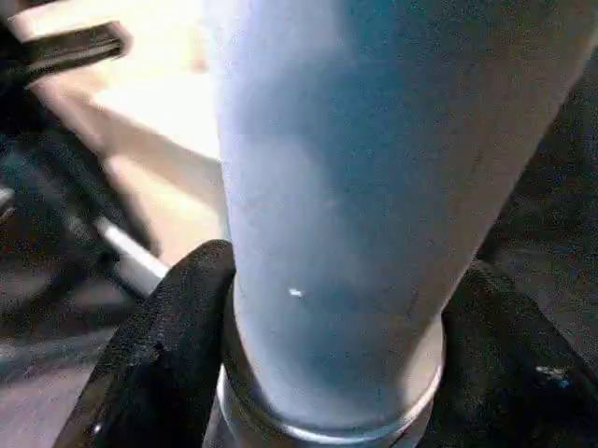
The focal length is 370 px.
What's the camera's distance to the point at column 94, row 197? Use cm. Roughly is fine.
Maybe 21 centimetres.

